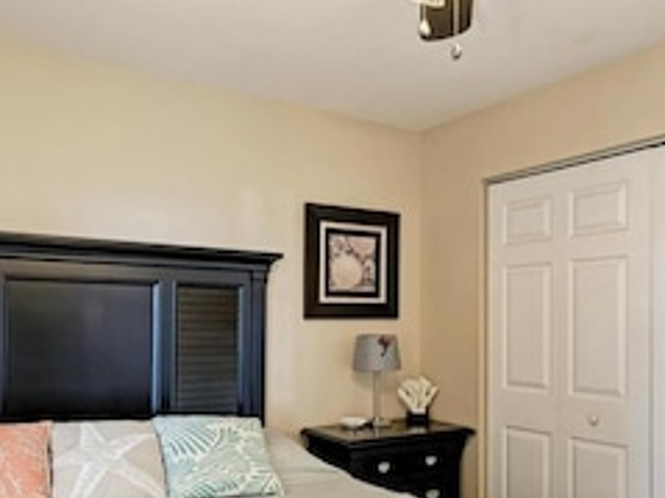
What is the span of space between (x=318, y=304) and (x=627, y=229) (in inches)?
57.4

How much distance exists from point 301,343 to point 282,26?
58.1 inches

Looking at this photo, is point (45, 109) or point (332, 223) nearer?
point (45, 109)

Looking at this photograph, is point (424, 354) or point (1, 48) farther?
point (424, 354)

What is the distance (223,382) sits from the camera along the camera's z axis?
10.0 ft

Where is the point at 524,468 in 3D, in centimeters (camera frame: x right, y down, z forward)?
(91, 104, 318)

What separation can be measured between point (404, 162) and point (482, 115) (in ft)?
1.71

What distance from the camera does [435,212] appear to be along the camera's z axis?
12.5 ft

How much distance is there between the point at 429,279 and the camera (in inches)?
150

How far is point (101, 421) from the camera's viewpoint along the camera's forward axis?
2620mm

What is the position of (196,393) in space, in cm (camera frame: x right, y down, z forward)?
(-56, 63, 298)

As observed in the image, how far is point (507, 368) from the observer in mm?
3322

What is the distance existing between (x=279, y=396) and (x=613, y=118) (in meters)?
1.91

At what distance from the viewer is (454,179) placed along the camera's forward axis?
3.69 m

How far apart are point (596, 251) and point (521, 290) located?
45 centimetres

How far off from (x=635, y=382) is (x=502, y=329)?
2.47ft

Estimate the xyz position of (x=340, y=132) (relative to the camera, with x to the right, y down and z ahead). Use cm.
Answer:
(6, -57, 368)

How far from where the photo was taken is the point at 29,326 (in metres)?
2.70

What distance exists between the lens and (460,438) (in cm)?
341

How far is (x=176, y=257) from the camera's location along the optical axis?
9.87 ft

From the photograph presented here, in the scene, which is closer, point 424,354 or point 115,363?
point 115,363
